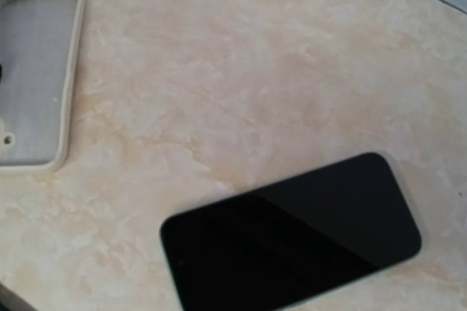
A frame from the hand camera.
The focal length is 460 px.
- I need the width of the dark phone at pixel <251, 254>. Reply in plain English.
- The breadth of the dark phone at pixel <251, 254> is about 2.7 in.
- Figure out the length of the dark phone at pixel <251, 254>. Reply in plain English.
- The object referred to as the dark phone at pixel <251, 254> is roughly 5.7 in long.
